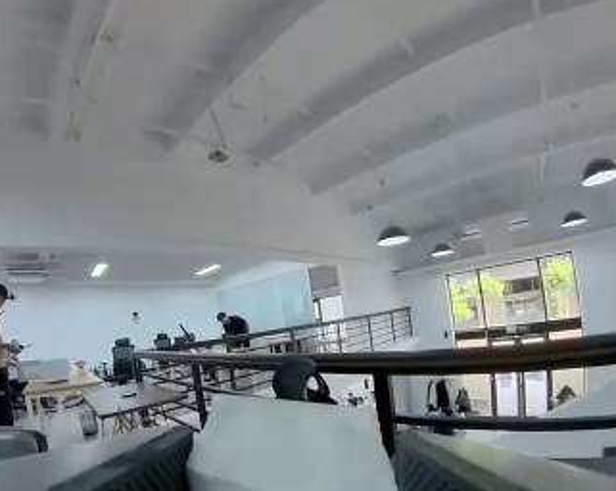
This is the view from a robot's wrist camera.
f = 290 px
Operator: What's the camera's distance to the point at (380, 100)?
A) 379cm
B) 669cm
C) 215cm
Robot: A
Operator: At what distance from the camera does the point at (89, 177) appear?
A) 296cm
B) 153cm
Robot: A
Operator: The point at (534, 87) vs the point at (183, 60): is the first one nearer the camera?
A) Yes
B) No
Robot: B
Operator: the point at (131, 213) further than 200cm from cam
A) No
B) Yes
Robot: B
Operator: Please determine how far apart the point at (131, 213) and the point at (89, 177) are.
A) 67cm
B) 220cm
C) 122cm
D) 37cm
Robot: A
Operator: In the actual world, the point at (534, 87) is how far from the point at (547, 296)?
A) 517cm
B) 236cm
Robot: A
Operator: Where along the depth axis is the point at (446, 219), counting from the camera?
A) 713cm
B) 151cm
C) 1552cm
D) 328cm
Robot: A
Operator: The point at (547, 296) — depth?
A) 318cm
B) 604cm
Robot: B
